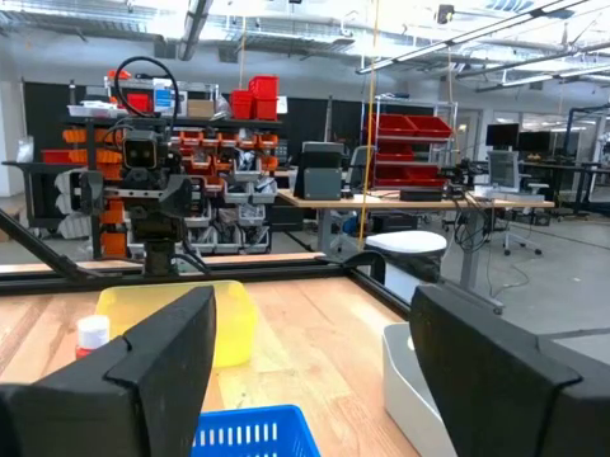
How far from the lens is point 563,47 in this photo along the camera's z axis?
5091 millimetres

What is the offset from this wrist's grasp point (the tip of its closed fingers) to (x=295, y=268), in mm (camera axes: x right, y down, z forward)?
(-22, 59, 701)

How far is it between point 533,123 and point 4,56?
6.42m

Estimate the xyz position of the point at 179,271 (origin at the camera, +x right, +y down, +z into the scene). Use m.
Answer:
(-0.233, 0.079, 0.746)

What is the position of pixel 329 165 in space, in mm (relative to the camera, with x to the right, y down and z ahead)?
(141, -373, 2470)

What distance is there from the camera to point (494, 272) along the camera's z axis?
147.61 inches

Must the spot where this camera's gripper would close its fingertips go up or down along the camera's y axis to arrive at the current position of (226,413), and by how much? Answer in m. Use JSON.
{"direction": "down", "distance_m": 0.121}

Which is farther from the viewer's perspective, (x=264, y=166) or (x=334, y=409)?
(x=264, y=166)

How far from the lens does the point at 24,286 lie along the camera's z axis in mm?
637

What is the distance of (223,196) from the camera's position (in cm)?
234.9

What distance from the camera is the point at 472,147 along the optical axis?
5459 mm

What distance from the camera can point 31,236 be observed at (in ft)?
2.08

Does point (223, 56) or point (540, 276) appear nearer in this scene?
point (540, 276)

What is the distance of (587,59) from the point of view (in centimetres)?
537.1

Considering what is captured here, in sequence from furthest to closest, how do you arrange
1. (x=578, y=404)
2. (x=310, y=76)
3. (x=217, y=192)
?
(x=310, y=76), (x=217, y=192), (x=578, y=404)

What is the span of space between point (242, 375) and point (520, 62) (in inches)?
230.96

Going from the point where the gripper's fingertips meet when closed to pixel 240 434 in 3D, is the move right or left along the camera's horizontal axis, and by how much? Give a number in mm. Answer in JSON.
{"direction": "left", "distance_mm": 51}

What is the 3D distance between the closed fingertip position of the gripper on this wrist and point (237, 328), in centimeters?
38.5

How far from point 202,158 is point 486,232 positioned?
6.590 feet

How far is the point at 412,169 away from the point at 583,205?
2290 millimetres

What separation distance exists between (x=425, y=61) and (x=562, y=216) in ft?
8.96

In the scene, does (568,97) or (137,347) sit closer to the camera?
(137,347)

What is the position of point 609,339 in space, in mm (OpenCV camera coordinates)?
(1820, 669, 2610)

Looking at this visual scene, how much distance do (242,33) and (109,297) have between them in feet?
15.78

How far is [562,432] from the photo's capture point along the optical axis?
0.06 m

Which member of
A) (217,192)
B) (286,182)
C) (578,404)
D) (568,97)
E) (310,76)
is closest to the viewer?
(578,404)

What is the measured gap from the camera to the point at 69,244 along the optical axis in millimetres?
2825
